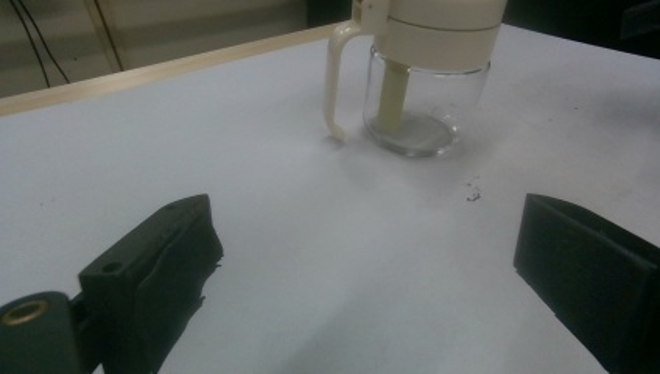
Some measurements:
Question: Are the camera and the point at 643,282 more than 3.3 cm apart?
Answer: Yes

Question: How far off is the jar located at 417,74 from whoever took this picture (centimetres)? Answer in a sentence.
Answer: Judging by eye, the jar located at 417,74 is 21.6 cm from the camera.

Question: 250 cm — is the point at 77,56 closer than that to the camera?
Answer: Yes

